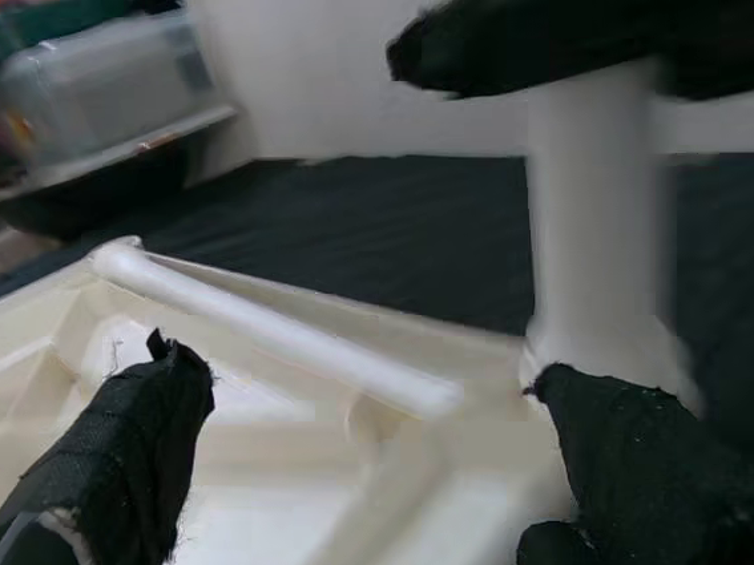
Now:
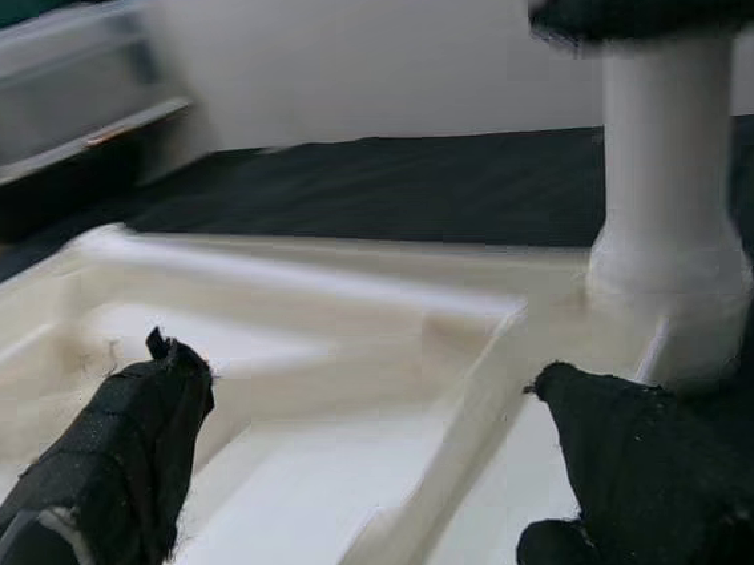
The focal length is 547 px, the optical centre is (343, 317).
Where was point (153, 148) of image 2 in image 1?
[199, 153]
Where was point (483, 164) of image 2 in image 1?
[510, 191]
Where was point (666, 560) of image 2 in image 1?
on the gripper
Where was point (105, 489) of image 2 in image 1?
on the gripper
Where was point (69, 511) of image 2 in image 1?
on the gripper
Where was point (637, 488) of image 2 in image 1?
on the gripper
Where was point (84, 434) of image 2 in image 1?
on the gripper
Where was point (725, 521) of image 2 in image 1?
on the gripper
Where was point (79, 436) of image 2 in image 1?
on the gripper
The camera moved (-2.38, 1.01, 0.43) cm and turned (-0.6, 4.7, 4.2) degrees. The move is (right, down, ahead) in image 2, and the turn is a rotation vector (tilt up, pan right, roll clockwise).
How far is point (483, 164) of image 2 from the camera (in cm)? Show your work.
In image 1: (510, 191)
Lens distortion: small
Without the rotation = (510, 191) rotated by (0.6, -4.7, -4.2) degrees = (453, 178)
Disparity in x = 453 - 483 = -30 px
Pixels from centre = 453 - 343 = 110 px
Depth = (focal length × move right - pixels from centre × move ahead) / disparity = (547 × (-2.38) - 110 × 0.43) / (-30) = (-1301.86 - 47.3) / (-30) = -1349.16 / (-30) = 45.0 cm
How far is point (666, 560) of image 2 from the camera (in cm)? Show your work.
In image 1: it moves with the camera, so can't triangulate
Estimated depth ≈ 6.6 cm
